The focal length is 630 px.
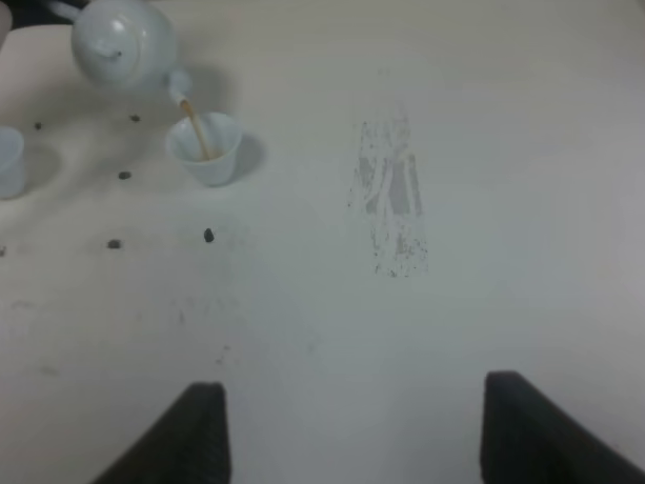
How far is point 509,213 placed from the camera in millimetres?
459

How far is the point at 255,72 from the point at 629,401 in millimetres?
532

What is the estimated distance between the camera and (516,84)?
55.0cm

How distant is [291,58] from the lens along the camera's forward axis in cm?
59.8

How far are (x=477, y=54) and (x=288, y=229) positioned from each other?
0.849ft

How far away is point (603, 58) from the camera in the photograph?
565 mm

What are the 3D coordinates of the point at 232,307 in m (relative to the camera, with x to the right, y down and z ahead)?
(-0.061, 0.044, 0.425)

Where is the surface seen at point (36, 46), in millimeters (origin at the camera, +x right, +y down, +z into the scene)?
(-286, -195, 642)

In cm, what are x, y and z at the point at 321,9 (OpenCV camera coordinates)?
(-0.1, -23.5, 64.7)

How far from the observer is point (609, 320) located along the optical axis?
1.306ft

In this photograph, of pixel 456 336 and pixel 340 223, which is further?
pixel 340 223

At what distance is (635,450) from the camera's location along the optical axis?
10.1 cm

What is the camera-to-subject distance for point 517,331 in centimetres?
39.7

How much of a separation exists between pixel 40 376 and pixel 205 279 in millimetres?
119

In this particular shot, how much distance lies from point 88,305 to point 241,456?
6.19 inches

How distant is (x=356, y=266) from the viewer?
0.44 metres

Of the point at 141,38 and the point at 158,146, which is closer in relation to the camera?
the point at 141,38

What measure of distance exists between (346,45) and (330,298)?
28.8cm

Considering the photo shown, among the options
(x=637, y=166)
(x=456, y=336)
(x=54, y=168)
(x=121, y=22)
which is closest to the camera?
(x=456, y=336)

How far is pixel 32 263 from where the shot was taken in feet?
1.52

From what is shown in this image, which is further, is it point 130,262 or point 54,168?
point 54,168

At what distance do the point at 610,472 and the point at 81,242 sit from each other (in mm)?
441

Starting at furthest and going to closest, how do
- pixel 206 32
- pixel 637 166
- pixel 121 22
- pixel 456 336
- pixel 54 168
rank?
pixel 206 32
pixel 54 168
pixel 637 166
pixel 121 22
pixel 456 336
